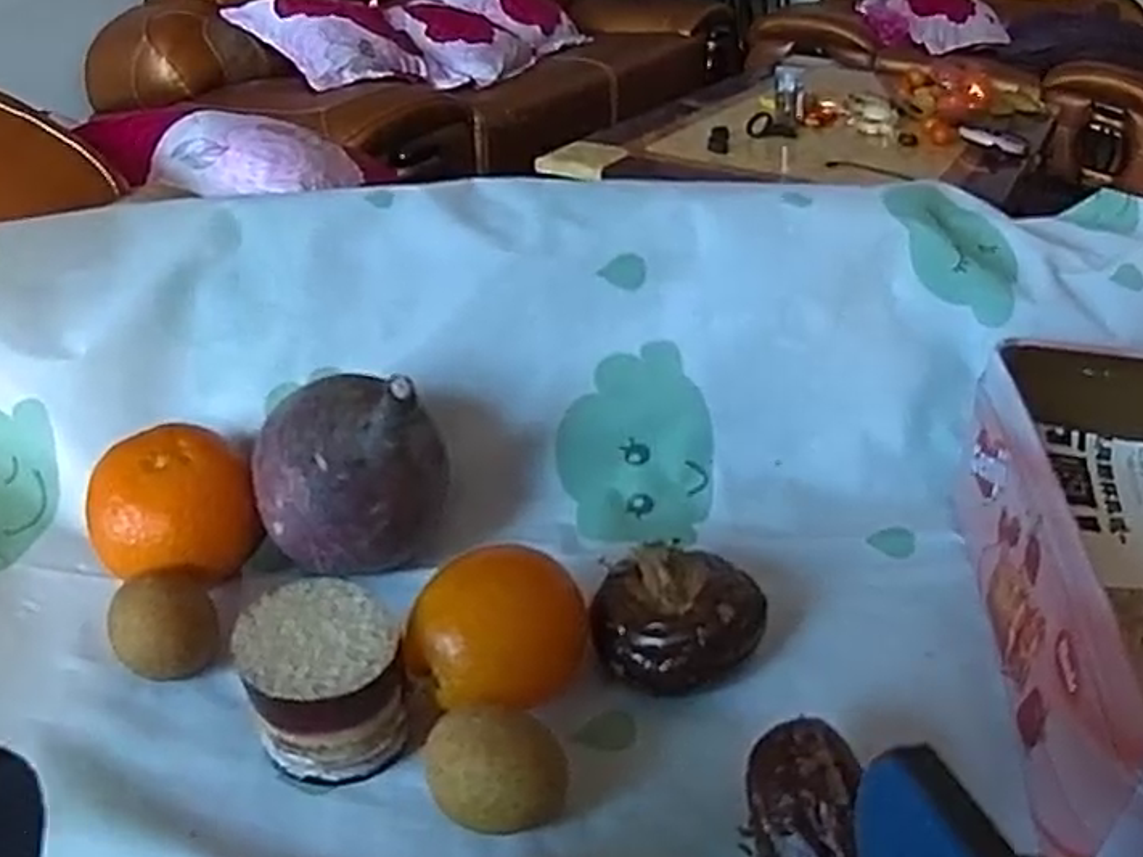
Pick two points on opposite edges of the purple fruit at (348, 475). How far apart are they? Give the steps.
True size ≈ 4.8 cm
Edge pixels: (253, 475), (447, 475)
Apparent size = 447 − 253 = 194 px
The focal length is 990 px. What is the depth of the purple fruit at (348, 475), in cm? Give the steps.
Depth = focal length × true size ÷ apparent size = 990 × 4.8 ÷ 194 = 24.5 cm
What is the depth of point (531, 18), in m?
2.847
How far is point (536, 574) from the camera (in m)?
0.206
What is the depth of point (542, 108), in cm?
242.2
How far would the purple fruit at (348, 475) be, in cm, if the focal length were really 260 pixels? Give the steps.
Depth = focal length × true size ÷ apparent size = 260 × 4.8 ÷ 194 = 6.4 cm
